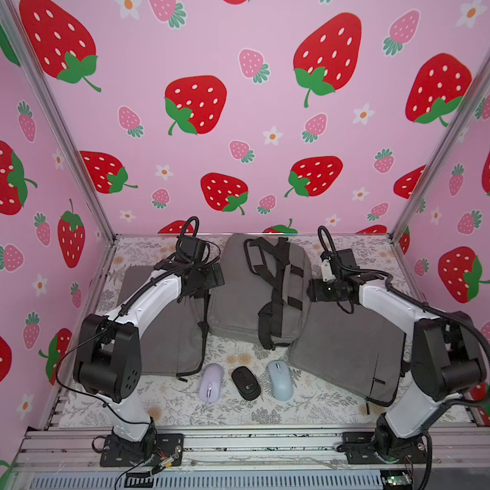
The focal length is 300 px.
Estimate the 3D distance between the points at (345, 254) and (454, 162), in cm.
53.4
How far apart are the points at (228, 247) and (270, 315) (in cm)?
31.7
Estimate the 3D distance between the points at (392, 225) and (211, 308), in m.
0.846
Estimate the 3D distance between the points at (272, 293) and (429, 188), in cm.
67.9
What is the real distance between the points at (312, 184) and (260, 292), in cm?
44.8
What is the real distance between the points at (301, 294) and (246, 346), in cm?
25.5
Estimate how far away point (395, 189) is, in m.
1.116
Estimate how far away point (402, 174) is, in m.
1.067
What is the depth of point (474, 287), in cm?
86.3
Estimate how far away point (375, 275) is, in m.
0.697
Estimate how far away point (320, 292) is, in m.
0.864
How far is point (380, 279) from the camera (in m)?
0.676
